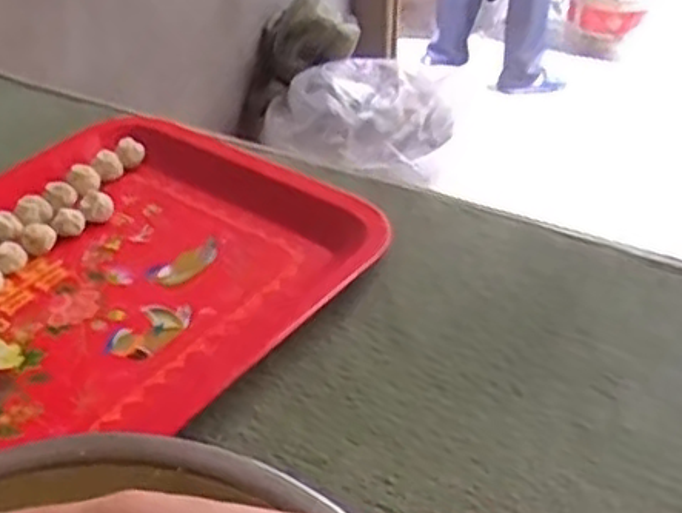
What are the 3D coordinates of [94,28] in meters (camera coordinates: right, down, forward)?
(-0.303, -0.279, 1.112)

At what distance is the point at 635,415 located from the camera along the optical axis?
505 millimetres

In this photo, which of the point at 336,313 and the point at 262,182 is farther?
the point at 262,182

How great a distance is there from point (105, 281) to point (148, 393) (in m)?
0.109

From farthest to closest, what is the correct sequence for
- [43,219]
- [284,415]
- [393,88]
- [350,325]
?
1. [393,88]
2. [43,219]
3. [350,325]
4. [284,415]

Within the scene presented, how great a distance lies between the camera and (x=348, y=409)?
1.649ft

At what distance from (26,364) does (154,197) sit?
18.3 centimetres

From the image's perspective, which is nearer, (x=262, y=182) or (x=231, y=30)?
(x=262, y=182)

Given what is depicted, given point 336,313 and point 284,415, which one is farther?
point 336,313

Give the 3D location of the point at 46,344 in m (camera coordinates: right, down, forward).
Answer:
(-0.180, 0.053, 0.535)

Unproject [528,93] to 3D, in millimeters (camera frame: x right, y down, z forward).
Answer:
(560, -487, 2885)

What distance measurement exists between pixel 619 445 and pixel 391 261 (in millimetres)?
184

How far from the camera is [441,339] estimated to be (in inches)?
21.55

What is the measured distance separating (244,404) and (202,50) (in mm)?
979

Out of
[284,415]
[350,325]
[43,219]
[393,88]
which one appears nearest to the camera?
[284,415]

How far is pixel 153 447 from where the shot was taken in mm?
377

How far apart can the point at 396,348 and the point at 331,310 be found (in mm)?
48

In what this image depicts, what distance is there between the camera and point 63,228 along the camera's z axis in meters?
0.616

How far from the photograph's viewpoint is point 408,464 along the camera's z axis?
18.60 inches

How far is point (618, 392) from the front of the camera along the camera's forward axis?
20.46 inches

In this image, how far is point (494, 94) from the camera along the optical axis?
283.8cm

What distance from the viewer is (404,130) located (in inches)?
53.49

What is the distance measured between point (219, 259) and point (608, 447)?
10.64 inches
